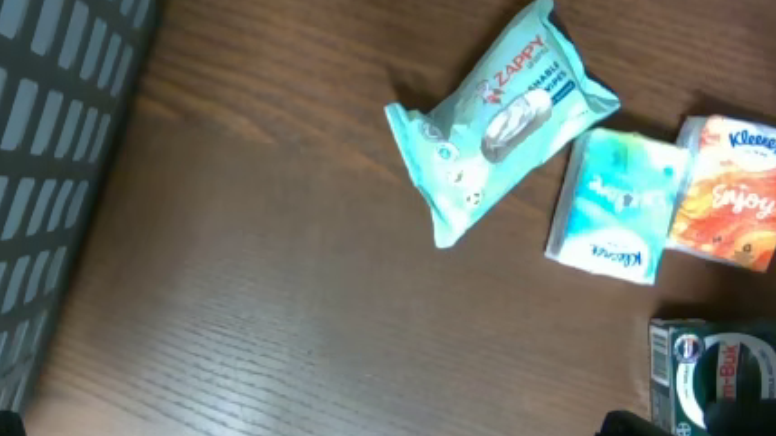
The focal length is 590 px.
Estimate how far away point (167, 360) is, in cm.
35.4
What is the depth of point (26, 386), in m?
0.342
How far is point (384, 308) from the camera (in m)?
0.343
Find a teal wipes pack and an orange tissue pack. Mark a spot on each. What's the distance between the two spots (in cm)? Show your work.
Teal wipes pack: pixel (527, 102), depth ≈ 29.6 cm
Orange tissue pack: pixel (737, 194), depth ≈ 29.9 cm
Difference in the image plane ≈ 11.9 cm
Depth difference = 29.9 - 29.6 = 0.3 cm
Straight-line distance = sqrt(difference in the image plane^2 + depth difference^2) = sqrt(11.9^2 + 0.3^2) = 11.9 cm
